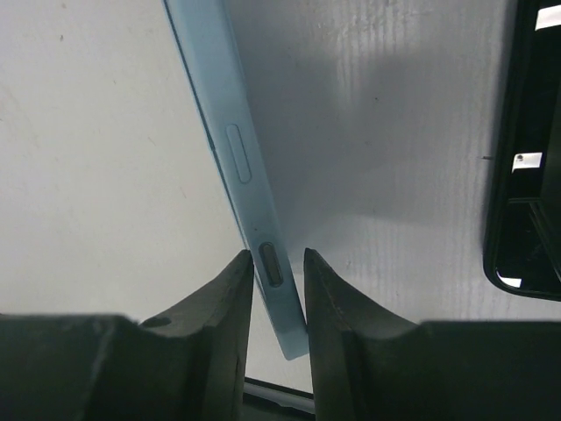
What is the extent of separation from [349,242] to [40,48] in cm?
20.1

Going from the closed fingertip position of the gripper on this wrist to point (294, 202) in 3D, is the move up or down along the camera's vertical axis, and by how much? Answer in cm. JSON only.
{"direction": "up", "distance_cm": 2.4}

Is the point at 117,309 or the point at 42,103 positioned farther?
the point at 117,309

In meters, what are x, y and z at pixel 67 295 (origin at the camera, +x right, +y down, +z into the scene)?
(-0.210, 0.078, 0.333)

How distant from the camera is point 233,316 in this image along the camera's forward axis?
0.284 ft

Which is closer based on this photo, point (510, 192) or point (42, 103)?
point (510, 192)

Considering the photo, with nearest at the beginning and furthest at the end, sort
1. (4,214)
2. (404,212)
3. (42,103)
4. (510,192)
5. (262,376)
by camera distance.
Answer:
(510,192)
(404,212)
(42,103)
(262,376)
(4,214)

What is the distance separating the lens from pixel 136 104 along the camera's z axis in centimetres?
18.4

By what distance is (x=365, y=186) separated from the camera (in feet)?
0.51

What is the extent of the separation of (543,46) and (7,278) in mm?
479

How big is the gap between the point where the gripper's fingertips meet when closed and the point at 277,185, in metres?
0.04

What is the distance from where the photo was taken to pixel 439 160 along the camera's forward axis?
138 millimetres

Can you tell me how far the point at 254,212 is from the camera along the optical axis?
0.12 m

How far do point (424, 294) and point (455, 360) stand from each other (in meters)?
0.15

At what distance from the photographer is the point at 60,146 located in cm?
22.5

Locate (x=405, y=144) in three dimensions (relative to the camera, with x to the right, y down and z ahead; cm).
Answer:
(5.1, -2.9, 14.0)

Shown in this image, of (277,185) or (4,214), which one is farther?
(4,214)

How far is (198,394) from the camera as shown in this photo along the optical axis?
60mm

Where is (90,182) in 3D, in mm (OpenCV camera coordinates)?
(-130, -22, 232)

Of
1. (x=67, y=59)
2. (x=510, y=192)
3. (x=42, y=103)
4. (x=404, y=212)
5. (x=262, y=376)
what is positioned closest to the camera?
(x=510, y=192)

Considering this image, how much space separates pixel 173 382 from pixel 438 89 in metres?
0.13

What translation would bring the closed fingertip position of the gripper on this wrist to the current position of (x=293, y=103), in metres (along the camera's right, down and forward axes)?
(0.006, -0.067, 0.001)

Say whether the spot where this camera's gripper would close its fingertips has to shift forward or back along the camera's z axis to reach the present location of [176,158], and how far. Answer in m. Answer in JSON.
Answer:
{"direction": "forward", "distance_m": 0.042}

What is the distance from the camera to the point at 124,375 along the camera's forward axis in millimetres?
36

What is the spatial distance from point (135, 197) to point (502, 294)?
0.697ft

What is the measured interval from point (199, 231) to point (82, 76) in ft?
0.36

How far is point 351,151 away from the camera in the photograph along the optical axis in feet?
0.49
